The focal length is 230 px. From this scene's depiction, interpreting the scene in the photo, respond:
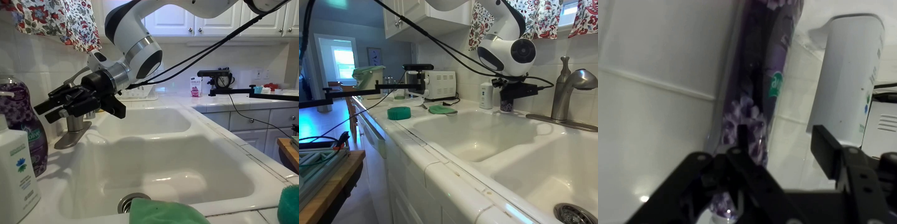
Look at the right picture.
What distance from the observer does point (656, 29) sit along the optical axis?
17.5 centimetres

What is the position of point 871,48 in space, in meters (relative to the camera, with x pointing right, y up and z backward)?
(0.121, 0.062, -0.228)

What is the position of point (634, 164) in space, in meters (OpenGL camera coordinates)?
(-0.090, -0.042, -0.179)

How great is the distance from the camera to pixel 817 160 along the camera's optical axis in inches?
6.26

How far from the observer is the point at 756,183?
9.1cm

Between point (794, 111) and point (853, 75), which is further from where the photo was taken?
point (794, 111)

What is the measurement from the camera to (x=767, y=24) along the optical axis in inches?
7.44

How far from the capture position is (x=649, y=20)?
0.170 meters

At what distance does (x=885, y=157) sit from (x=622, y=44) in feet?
0.586

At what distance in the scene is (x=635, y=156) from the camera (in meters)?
0.179

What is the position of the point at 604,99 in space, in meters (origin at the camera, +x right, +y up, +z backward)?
(-0.100, 0.009, -0.156)

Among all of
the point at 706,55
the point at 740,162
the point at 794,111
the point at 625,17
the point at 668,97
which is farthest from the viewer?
the point at 794,111

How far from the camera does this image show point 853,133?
22.7 cm

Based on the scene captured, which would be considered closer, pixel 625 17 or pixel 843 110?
pixel 625 17

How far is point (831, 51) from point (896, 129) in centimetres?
37.5

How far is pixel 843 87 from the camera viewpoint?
0.230m

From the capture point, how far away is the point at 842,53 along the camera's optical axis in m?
0.233

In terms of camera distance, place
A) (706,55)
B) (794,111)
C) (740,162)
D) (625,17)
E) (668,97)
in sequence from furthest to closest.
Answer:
(794,111) → (706,55) → (668,97) → (625,17) → (740,162)

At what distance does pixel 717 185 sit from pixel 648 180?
102mm

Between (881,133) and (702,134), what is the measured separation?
461 millimetres

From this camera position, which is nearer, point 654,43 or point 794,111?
point 654,43

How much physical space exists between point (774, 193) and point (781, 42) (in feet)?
0.461
